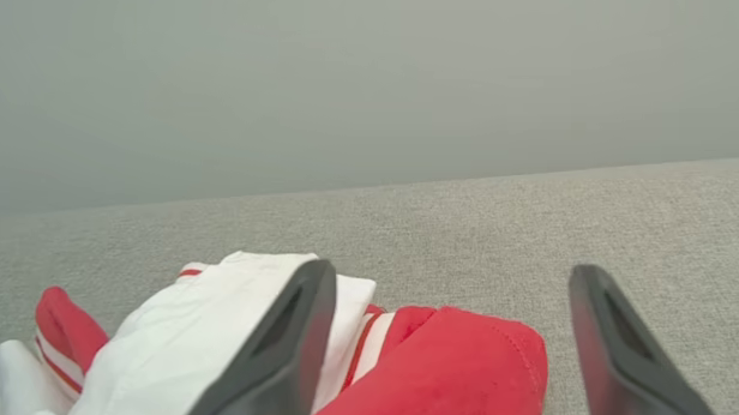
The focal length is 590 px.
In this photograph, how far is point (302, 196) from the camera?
1.424ft

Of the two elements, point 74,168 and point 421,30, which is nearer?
point 421,30

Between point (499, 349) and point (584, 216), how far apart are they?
172mm

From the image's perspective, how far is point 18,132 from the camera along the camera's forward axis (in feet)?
2.274

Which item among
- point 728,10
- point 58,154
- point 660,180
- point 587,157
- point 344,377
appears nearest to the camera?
point 344,377

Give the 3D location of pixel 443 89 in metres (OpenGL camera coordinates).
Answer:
(0.074, 0.116, -0.583)

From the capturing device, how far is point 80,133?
68.0cm

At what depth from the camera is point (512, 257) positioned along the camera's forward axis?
0.316 m

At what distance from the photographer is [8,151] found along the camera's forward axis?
0.711m

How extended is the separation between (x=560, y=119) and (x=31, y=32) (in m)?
0.537

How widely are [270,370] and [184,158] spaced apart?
62.4 centimetres

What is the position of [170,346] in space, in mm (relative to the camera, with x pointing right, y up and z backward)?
(-67, -47, -206)

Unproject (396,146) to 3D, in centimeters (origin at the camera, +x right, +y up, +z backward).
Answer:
(2.9, 6.3, -62.4)

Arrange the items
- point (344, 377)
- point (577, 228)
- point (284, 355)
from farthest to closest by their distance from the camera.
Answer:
point (577, 228) > point (344, 377) > point (284, 355)

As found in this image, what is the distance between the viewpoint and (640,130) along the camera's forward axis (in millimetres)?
571

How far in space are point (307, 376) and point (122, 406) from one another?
124 millimetres

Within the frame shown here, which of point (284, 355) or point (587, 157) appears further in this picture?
point (587, 157)

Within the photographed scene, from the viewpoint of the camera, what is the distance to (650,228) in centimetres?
32.6

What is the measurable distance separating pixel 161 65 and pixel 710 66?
1.760 ft

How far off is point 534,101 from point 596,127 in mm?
70

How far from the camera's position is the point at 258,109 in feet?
2.060

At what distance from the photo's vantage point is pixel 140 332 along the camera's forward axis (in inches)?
8.30

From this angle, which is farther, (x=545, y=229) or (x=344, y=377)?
(x=545, y=229)
